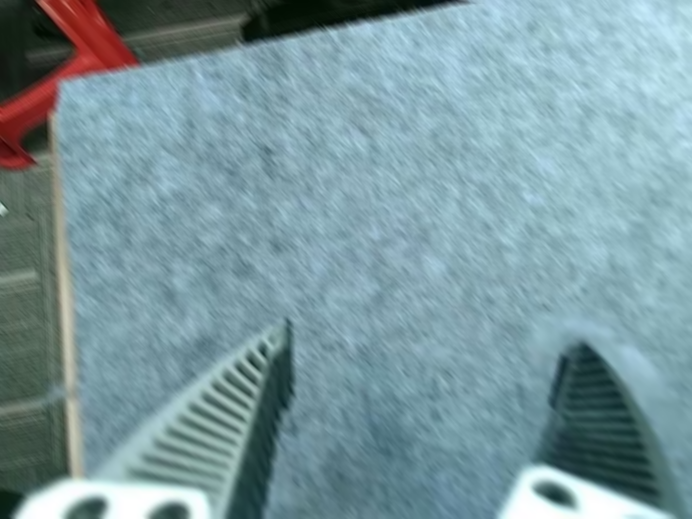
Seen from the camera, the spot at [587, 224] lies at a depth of 160 mm.
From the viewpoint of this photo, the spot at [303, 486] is 152 mm away.
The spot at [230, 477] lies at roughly 82 mm from the camera.
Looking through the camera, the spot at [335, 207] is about 163 mm away.
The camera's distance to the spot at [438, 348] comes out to 154 mm.
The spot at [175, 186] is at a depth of 167 mm.
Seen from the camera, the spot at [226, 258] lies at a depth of 161 mm.
